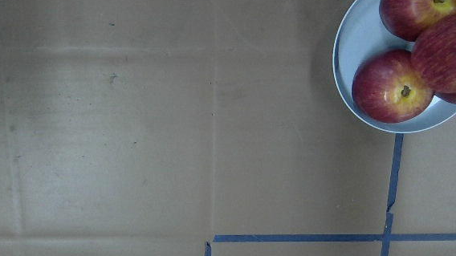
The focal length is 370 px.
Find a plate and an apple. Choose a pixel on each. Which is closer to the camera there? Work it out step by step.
Plate: at (362, 37), depth ≈ 43.0 cm
Apple: at (390, 91), depth ≈ 37.9 cm
Comparison: 37.9 < 43.0
Closer to the camera: apple
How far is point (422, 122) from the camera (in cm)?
43.9
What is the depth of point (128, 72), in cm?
43.8
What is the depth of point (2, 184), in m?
0.465
